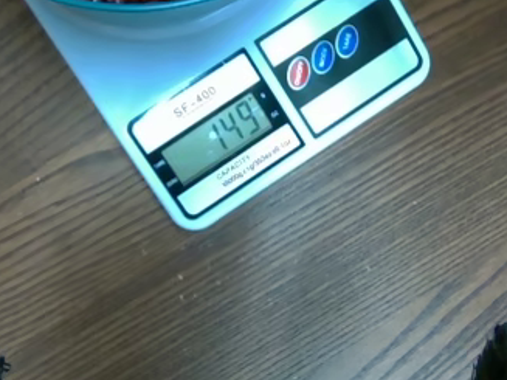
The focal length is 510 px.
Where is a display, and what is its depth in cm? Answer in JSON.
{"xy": [231, 129], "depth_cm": 24.7}
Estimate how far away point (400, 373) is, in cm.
27.0
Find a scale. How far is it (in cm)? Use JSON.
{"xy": [231, 90], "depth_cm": 24.3}
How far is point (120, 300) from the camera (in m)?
0.26
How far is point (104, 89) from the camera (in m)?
0.24
